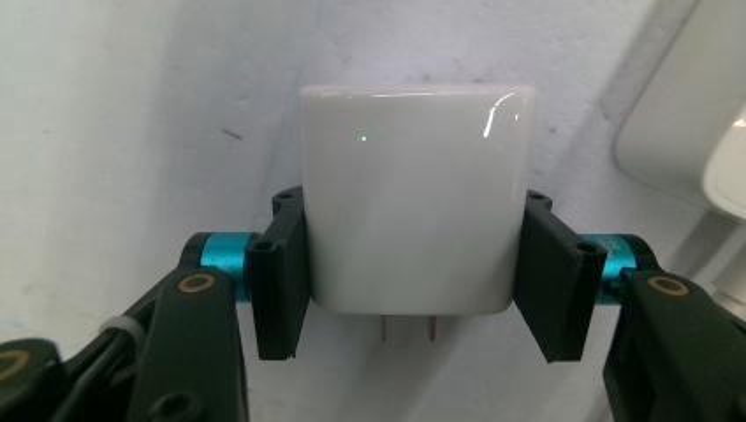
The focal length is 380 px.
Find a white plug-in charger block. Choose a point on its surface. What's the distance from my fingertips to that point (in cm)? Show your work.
Where the fingertips would meet: pixel (405, 236), depth: about 11.4 cm
White plug-in charger block: pixel (416, 150), depth: about 7.0 cm
Ahead = object depth - fingertip depth = 7.0 - 11.4 = -4.4 cm
Right of the fingertips: about -0.2 cm
Down from the fingertips: about -1.9 cm
Straight-line distance = sqrt(ahead^2 + right^2 + down^2) = sqrt((-4.4)^2 + (-0.2)^2 + (-1.9)^2) = 4.8 cm
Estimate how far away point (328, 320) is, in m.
0.114
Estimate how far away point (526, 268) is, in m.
0.076
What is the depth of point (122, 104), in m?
0.096
